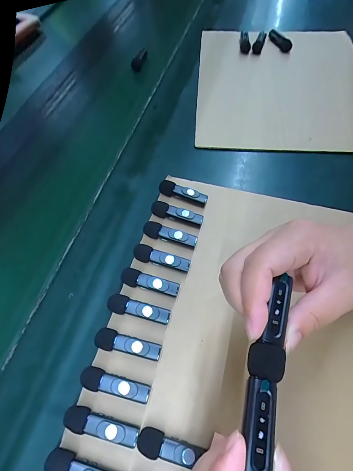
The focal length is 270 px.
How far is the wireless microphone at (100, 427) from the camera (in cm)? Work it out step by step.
Opposite edges: (64, 415), (137, 435)
True size across the view ≈ 6.5 cm
Size in the image = √((137 − 64)² + (435 − 415)²) = 76 px
Depth = focal length × true size / size in the image = 270 × 6.5 / 76 = 23.1 cm
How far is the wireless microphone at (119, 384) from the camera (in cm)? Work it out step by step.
Opposite edges: (80, 375), (149, 393)
True size across the view ≈ 6.5 cm
Size in the image = √((149 − 80)² + (393 − 375)²) = 71 px
Depth = focal length × true size / size in the image = 270 × 6.5 / 71 = 24.7 cm
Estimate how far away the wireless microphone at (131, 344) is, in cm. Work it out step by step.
Opposite edges: (95, 336), (161, 350)
True size across the view ≈ 6.5 cm
Size in the image = √((161 − 95)² + (350 − 336)²) = 67 px
Depth = focal length × true size / size in the image = 270 × 6.5 / 67 = 26.2 cm
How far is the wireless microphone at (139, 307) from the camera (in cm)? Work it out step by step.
Opposite edges: (107, 301), (169, 317)
True size across the view ≈ 6.6 cm
Size in the image = √((169 − 107)² + (317 − 301)²) = 64 px
Depth = focal length × true size / size in the image = 270 × 6.6 / 64 = 27.8 cm
